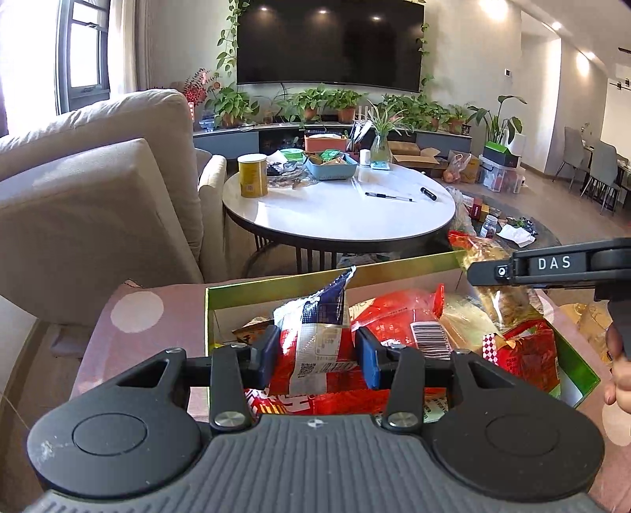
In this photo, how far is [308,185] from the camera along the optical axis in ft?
3.015

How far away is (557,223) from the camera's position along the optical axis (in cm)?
195.9

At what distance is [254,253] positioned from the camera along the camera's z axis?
127.2 centimetres

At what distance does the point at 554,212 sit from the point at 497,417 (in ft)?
10.422

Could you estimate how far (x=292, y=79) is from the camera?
78.98 inches

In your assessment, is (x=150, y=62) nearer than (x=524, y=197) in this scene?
Yes

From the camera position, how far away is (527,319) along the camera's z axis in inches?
7.27

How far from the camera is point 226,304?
0.791 feet

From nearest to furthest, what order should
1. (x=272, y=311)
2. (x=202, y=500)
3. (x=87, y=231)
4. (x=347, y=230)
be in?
(x=202, y=500), (x=272, y=311), (x=87, y=231), (x=347, y=230)

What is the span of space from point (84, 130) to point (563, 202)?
3.888 m

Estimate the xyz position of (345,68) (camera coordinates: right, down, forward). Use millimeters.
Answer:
(244, -1601, 2020)

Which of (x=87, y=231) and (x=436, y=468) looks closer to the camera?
(x=436, y=468)

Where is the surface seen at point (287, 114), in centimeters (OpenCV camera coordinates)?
(-21.6, -117.6, 209.9)

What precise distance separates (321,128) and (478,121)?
1646 millimetres

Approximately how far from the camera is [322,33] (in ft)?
5.936

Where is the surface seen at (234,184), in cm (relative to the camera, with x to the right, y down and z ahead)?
(-26.7, -26.6, 92.6)

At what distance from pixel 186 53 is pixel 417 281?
2419 mm

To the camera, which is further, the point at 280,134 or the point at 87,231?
the point at 280,134

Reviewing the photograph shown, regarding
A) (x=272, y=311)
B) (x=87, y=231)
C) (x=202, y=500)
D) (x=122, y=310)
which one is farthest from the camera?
(x=87, y=231)

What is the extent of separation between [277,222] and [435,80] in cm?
251.9

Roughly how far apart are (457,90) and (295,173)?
243.2 centimetres

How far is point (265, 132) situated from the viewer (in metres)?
2.065

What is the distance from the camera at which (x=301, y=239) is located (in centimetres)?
65.9
